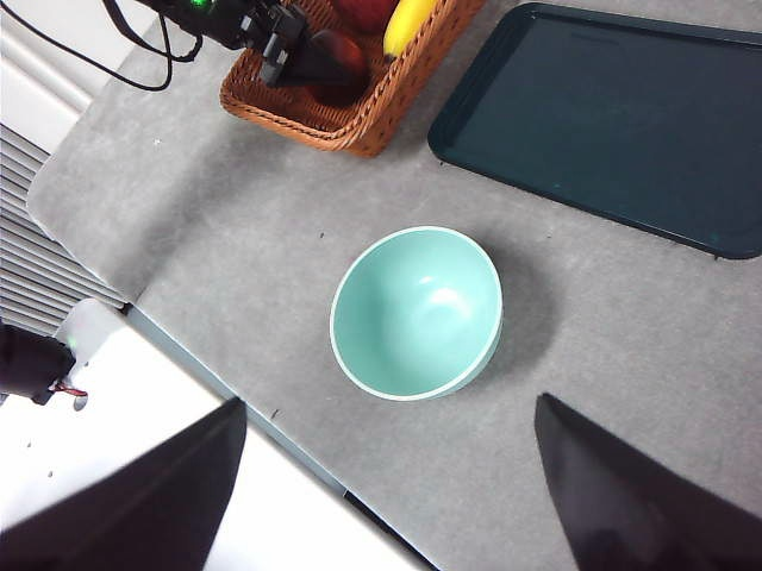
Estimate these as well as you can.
- Estimate how much forward motion is left before the fingertips draw even with the plum located at (337,57). In centimetres, please.
- 40.9 cm
- How far ahead of the fingertips, along the gripper's axis, is the dark tray located at (594,118), in centimetres?
- 31.7 cm
- How far left/right must the TCP travel to sit in line with the plum located at (337,57), in centimetres?
- left 4.7 cm
